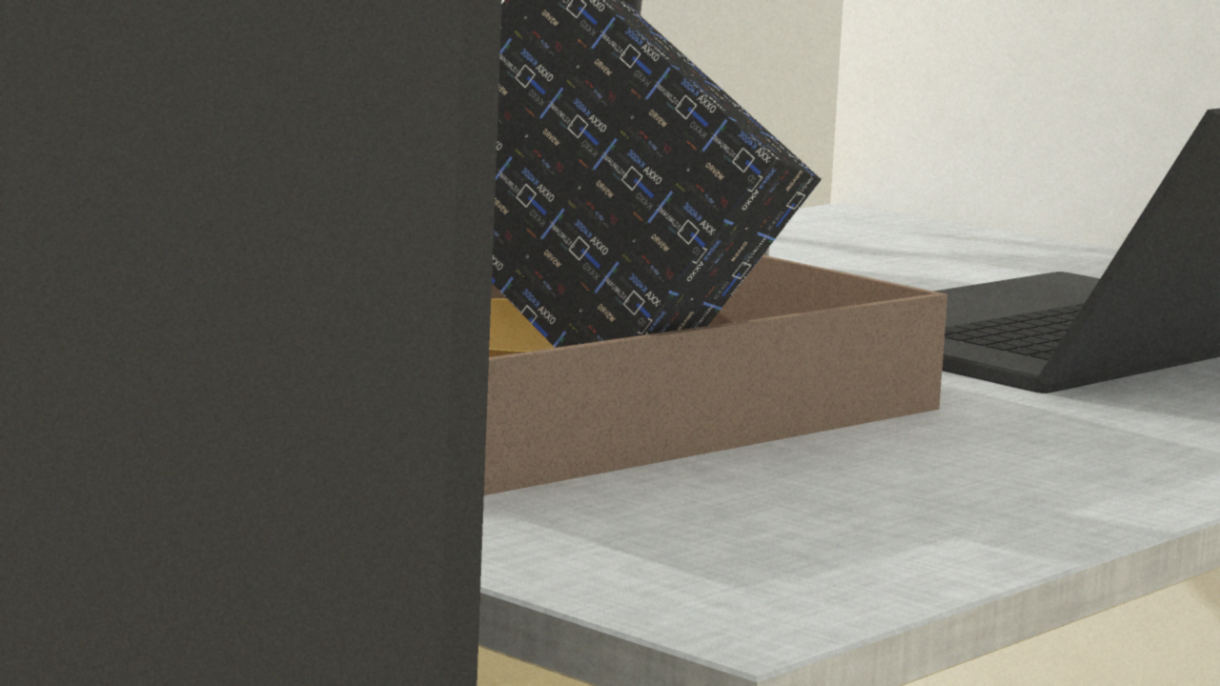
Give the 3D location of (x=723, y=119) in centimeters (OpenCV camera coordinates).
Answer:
(6.4, -12.6, 147.1)

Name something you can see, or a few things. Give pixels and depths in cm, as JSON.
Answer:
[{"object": "box", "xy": [625, 177], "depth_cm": 150.0}]

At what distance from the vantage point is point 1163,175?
7.512 feet

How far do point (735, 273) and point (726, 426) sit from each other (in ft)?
0.30

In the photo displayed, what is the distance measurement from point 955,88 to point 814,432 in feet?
3.00

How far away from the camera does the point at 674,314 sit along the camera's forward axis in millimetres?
1492

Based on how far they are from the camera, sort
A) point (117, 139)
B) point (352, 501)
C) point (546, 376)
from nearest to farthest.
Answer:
point (352, 501), point (117, 139), point (546, 376)

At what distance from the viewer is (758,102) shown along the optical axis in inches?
247.62

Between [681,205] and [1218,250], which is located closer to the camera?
[681,205]

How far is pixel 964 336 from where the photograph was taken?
1.83 metres

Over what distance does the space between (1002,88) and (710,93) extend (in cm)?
94.6

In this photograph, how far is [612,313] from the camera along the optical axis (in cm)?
149.1

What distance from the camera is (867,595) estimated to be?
125.9cm

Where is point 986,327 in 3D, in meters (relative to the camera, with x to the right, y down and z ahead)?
(0.272, -0.011, 1.876)

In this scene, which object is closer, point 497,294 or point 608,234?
point 608,234

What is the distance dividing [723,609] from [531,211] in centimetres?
38.1

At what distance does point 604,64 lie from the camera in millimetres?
1520

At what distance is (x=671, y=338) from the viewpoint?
4.869ft
